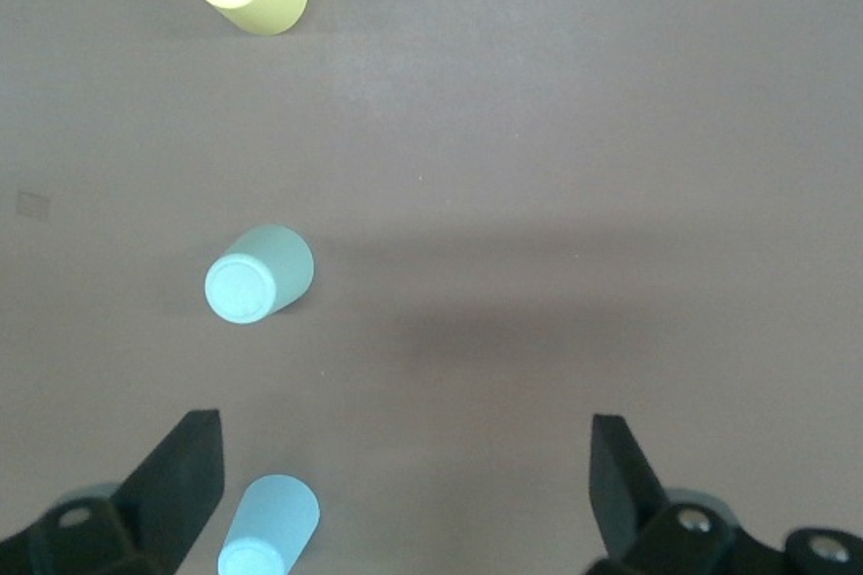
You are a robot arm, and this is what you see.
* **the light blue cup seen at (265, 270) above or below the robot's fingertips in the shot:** above
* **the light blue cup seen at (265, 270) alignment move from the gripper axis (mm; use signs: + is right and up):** -132, -31
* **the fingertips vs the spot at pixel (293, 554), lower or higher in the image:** higher
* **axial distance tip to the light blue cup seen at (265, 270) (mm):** 318
